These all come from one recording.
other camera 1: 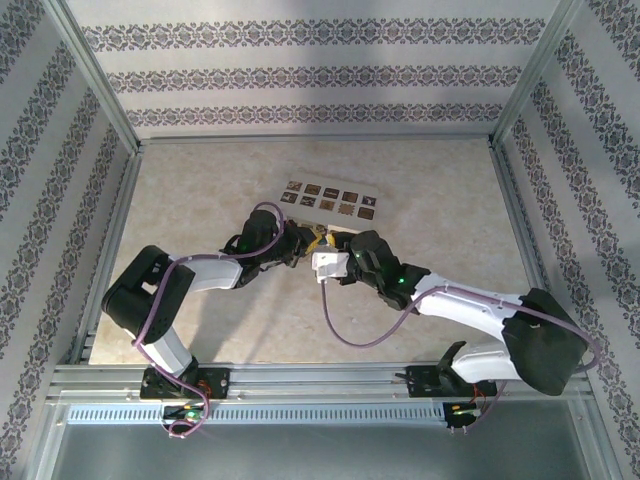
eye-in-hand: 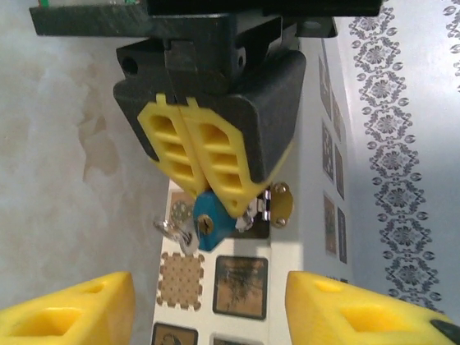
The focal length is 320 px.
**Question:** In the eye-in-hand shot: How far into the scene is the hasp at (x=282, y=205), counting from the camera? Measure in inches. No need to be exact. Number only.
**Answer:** 6

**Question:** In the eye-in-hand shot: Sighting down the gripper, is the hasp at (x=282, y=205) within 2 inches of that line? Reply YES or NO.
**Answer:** YES

